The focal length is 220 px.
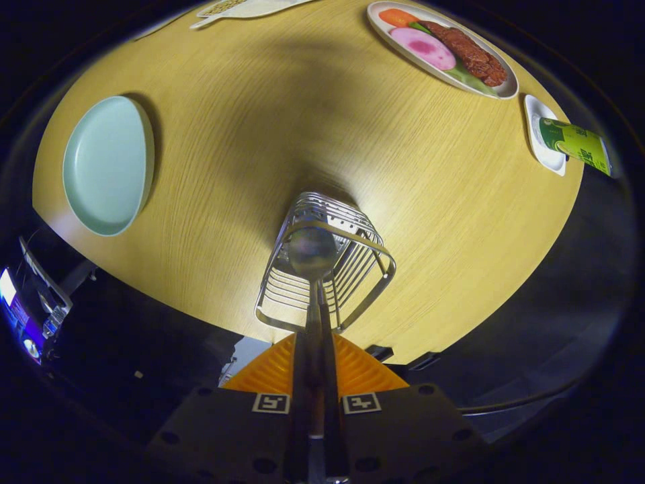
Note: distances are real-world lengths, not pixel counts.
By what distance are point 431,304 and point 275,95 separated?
0.354m

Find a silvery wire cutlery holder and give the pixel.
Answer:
(328,269)

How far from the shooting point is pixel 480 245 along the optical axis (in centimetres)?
23.2

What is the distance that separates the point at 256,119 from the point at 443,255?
0.265m

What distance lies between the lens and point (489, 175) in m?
0.186

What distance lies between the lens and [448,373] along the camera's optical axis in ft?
1.358

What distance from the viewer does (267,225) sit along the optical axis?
221mm

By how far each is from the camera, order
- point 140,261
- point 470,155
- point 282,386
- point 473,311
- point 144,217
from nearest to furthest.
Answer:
point 282,386 → point 470,155 → point 144,217 → point 140,261 → point 473,311

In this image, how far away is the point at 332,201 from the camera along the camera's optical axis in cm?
19.4

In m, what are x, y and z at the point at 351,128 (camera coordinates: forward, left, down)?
(0.173, -0.026, -0.117)

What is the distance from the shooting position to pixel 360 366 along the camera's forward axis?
9.5 cm

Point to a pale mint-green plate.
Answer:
[107, 165]

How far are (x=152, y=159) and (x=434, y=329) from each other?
1.583 ft

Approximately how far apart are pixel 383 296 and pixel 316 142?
0.226m

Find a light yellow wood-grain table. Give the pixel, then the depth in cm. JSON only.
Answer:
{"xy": [298, 134], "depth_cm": 17.7}

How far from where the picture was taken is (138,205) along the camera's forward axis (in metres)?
0.174

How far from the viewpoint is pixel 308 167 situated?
193mm

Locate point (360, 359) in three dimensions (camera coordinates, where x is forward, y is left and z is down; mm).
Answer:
(101, -21, 72)

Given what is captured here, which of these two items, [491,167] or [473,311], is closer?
[491,167]

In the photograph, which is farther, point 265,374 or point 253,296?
point 253,296
